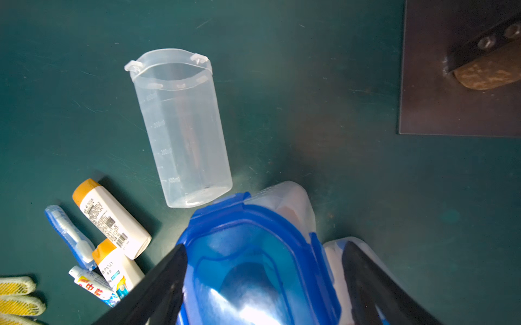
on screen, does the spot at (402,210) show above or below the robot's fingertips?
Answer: Above
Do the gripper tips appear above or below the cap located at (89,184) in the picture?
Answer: Below
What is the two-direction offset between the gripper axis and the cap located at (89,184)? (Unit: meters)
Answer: Left by 0.234 m, down by 0.059 m
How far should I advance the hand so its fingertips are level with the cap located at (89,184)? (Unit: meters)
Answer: 0.137 m
